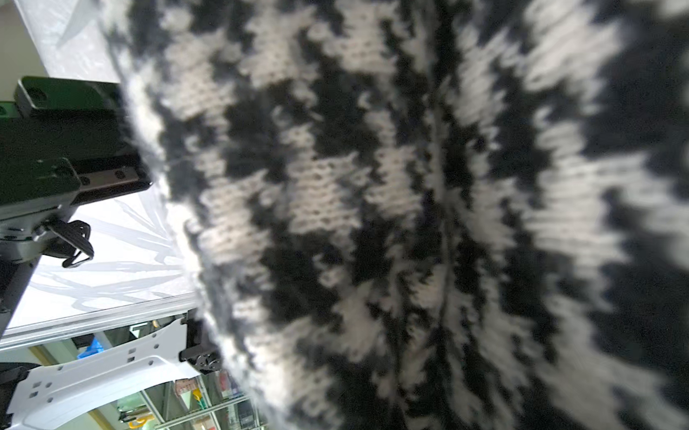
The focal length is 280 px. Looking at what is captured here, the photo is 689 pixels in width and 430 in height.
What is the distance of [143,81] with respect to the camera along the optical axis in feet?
0.156

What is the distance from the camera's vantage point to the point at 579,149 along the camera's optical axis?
43 mm

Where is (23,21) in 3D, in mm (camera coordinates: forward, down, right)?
(422, -269, -476)

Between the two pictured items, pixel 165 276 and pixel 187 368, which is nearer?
pixel 187 368

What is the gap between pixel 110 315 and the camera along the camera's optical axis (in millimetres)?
722

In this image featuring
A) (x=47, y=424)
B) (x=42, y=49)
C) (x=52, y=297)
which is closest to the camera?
(x=47, y=424)

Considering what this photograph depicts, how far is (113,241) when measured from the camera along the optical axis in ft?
2.111

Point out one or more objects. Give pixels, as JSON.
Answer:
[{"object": "scarf", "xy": [394, 195]}]

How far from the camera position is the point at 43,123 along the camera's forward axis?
16.3cm

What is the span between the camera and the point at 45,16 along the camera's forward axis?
0.424 metres

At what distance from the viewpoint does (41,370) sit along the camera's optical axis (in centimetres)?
36.7

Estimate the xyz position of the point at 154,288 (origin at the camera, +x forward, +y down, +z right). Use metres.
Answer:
(0.727, 0.174, -0.483)

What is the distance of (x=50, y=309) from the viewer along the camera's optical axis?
27.25 inches

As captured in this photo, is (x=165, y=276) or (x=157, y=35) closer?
(x=157, y=35)

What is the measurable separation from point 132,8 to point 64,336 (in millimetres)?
973

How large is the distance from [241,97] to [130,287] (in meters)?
0.861

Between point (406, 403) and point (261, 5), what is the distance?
0.278ft

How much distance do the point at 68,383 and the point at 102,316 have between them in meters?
0.454
